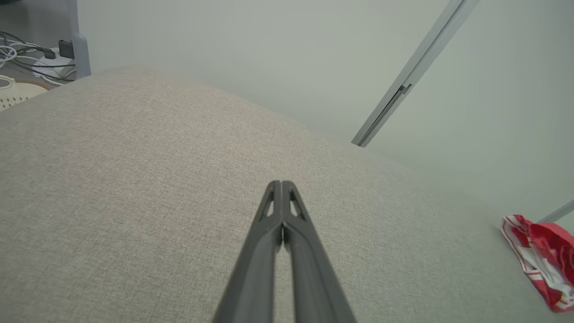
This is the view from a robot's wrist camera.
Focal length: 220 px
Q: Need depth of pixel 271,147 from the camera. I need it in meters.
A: Close to 0.344 m.
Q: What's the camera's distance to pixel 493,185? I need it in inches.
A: 35.8 in from the camera.
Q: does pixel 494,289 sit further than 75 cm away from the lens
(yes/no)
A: No
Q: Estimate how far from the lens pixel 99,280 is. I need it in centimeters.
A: 15.2 cm.
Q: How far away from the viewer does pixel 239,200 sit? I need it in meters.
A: Around 0.244 m.
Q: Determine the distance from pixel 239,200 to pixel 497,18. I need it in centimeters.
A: Close to 84.8 cm.
